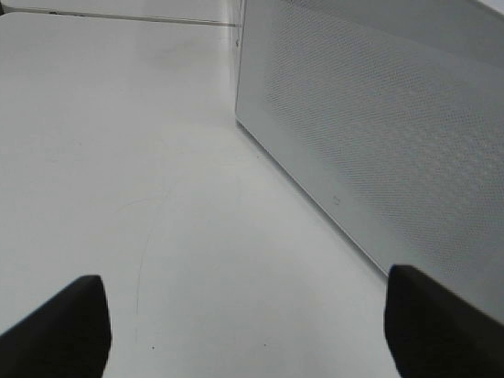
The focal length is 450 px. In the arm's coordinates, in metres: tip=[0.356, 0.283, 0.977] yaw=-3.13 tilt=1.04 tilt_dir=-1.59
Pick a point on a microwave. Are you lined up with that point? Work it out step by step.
Microwave: at (397, 137)
Spot straight below the gripper: below the image
Error right in the image ~ 0.118 m
Error up in the image ~ 0.192 m
Image right, in the arm's axes = (cos(yaw), sin(yaw)) = (cos(-3.13), sin(-3.13)) = (-1.000, -0.012)
Image up, in the arm's axes = (-sin(yaw), cos(yaw)) = (0.012, -1.000)
Move = error right * image right + error up * image up = 0.118 * (-1.000, -0.012) + 0.192 * (0.012, -1.000) = (-0.116, -0.193) m
Target = tip + move = (0.356, 0.283) + (-0.116, -0.193) = (0.240, 0.090) m
Length of the move = sqrt((-0.116)**2 + (-0.193)**2) = 0.225 m
Lined up (within 0.02 m)? 0.225 >= 0.02, so no
